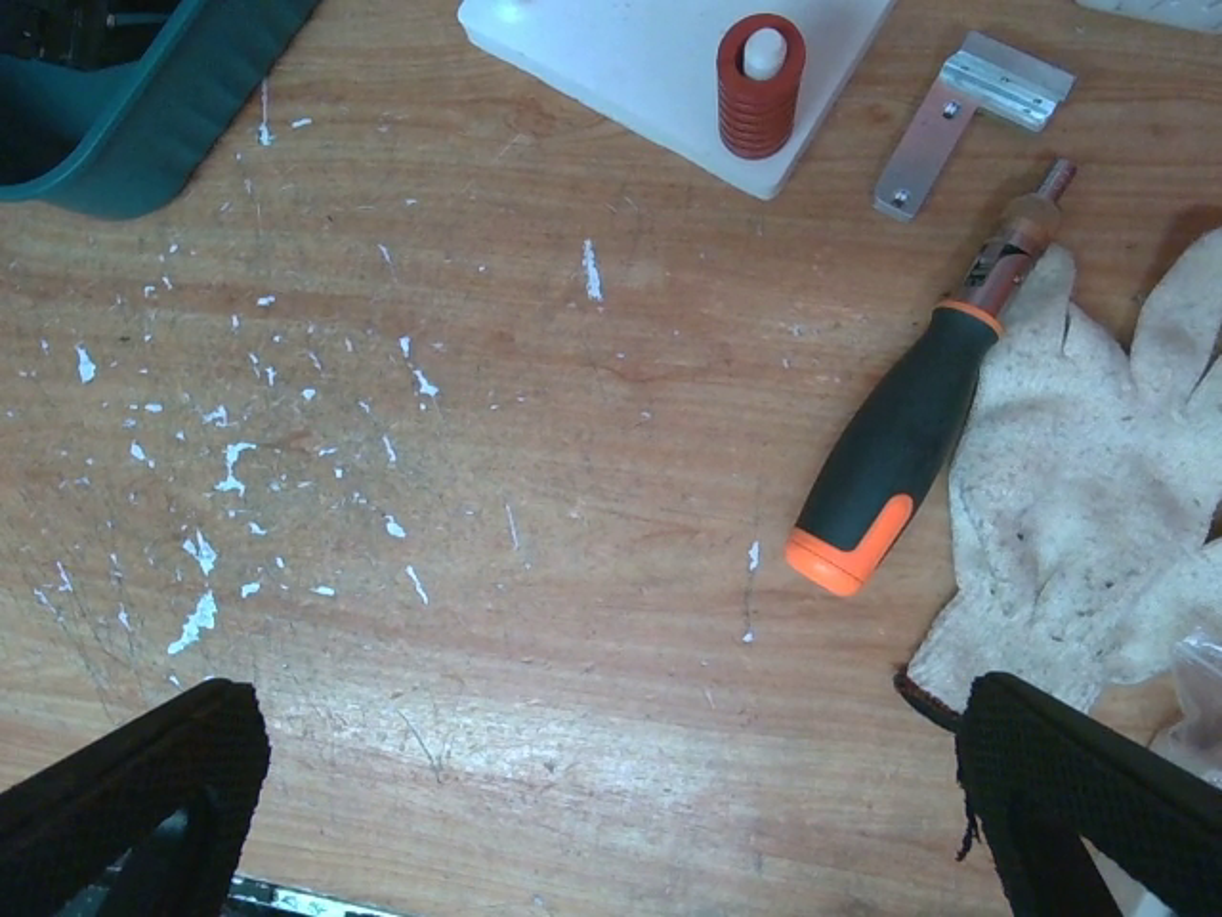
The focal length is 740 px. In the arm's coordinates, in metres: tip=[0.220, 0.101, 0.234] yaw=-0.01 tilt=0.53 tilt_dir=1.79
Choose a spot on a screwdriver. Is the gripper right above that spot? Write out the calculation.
Screwdriver: pixel (884, 463)
Spot straight below the gripper: (688, 554)
Error right in the picture ≈ 0.074 m
Error up in the picture ≈ 0.037 m
Picture right, in the arm's axes = (cos(yaw), sin(yaw)) = (cos(-0.01), sin(-0.01)) = (1.000, -0.010)
Picture up, in the arm's axes = (-sin(yaw), cos(yaw)) = (0.010, 1.000)
Move = error right × picture right + error up × picture up = 0.074 × (1.000, -0.010) + 0.037 × (0.010, 1.000) = (0.074, 0.036) m
Target = tip + move = (0.220, 0.101) + (0.074, 0.036) = (0.294, 0.137) m
Length of the move = √(0.074² + 0.036²) = 0.082 m
Lined up (within 0.02 m)? 0.082 ≥ 0.02, so no
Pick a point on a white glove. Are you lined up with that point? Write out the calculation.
White glove: pixel (1089, 459)
Spot straight below the gripper: (688, 554)
Error right in the picture ≈ 0.155 m
Error up in the picture ≈ 0.038 m
Picture right, in the arm's axes = (cos(yaw), sin(yaw)) = (cos(-0.01), sin(-0.01)) = (1.000, -0.010)
Picture up, in the arm's axes = (-sin(yaw), cos(yaw)) = (0.010, 1.000)
Move = error right × picture right + error up × picture up = 0.155 × (1.000, -0.010) + 0.038 × (0.010, 1.000) = (0.155, 0.036) m
Target = tip + move = (0.220, 0.101) + (0.155, 0.036) = (0.375, 0.137) m
Length of the move = √(0.155² + 0.036²) = 0.159 m
Lined up (within 0.02 m)? 0.159 ≥ 0.02, so no
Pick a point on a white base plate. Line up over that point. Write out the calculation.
White base plate: pixel (634, 58)
Spot straight below the gripper: (688, 554)
Error right in the picture ≈ -0.019 m
Error up in the picture ≈ 0.207 m
Picture right, in the arm's axes = (cos(yaw), sin(yaw)) = (cos(-0.01), sin(-0.01)) = (1.000, -0.010)
Picture up, in the arm's axes = (-sin(yaw), cos(yaw)) = (0.010, 1.000)
Move = error right × picture right + error up × picture up = -0.019 × (1.000, -0.010) + 0.207 × (0.010, 1.000) = (-0.017, 0.207) m
Target = tip + move = (0.220, 0.101) + (-0.017, 0.207) = (0.203, 0.308) m
Length of the move = √((-0.017)² + 0.207²) = 0.208 m
Lined up already (within 0.02 m)? 0.208 ≥ 0.02, so no
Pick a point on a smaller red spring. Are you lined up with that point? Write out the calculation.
Smaller red spring: pixel (757, 109)
Spot straight below the gripper: (688, 554)
Error right in the picture ≈ 0.028 m
Error up in the picture ≈ 0.159 m
Picture right, in the arm's axes = (cos(yaw), sin(yaw)) = (cos(-0.01), sin(-0.01)) = (1.000, -0.010)
Picture up, in the arm's axes = (-sin(yaw), cos(yaw)) = (0.010, 1.000)
Move = error right × picture right + error up × picture up = 0.028 × (1.000, -0.010) + 0.159 × (0.010, 1.000) = (0.030, 0.159) m
Target = tip + move = (0.220, 0.101) + (0.030, 0.159) = (0.250, 0.260) m
Length of the move = √(0.030² + 0.159²) = 0.162 m
Lined up (within 0.02 m)? 0.162 ≥ 0.02, so no
